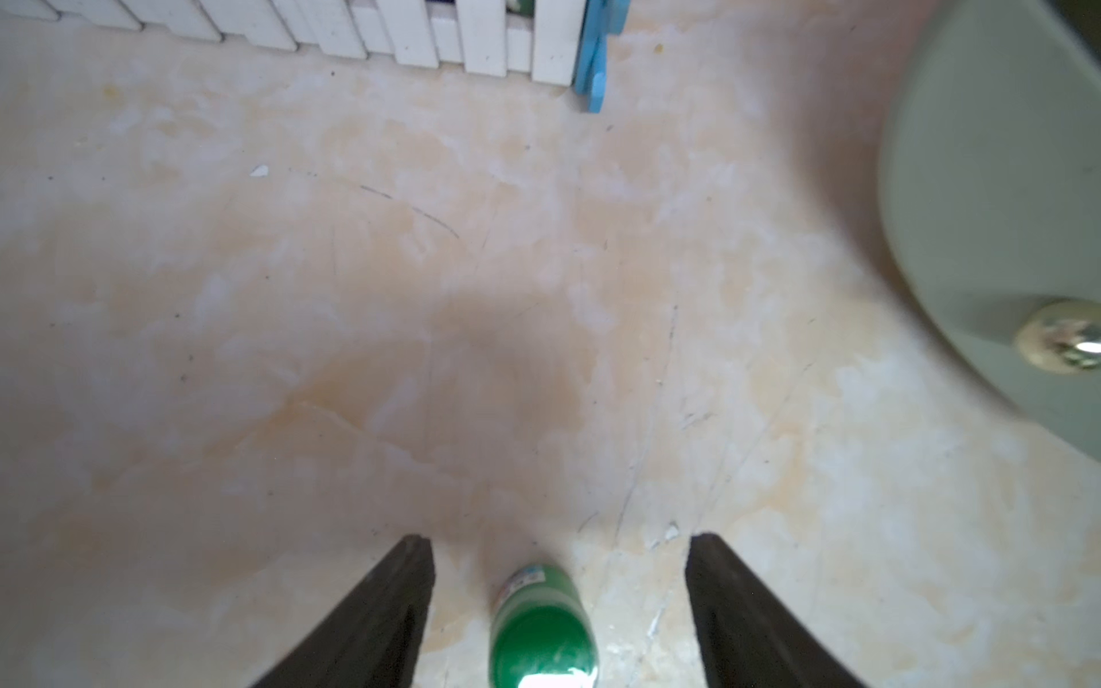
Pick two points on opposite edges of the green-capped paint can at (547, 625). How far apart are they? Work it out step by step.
True size ≈ 3.0 cm
Edge pixels: (491, 625), (590, 625)
Apparent size = 590 - 491 = 99 px
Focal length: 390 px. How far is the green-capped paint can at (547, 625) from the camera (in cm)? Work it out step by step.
Depth = focal length × true size / apparent size = 390 × 3.0 / 99 = 11.8 cm
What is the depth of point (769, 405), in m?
0.174
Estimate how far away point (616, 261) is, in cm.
17.7
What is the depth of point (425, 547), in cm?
9.5
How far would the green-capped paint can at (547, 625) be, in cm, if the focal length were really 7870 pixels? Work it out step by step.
Depth = focal length × true size / apparent size = 7870 × 3.0 / 99 = 238.5 cm
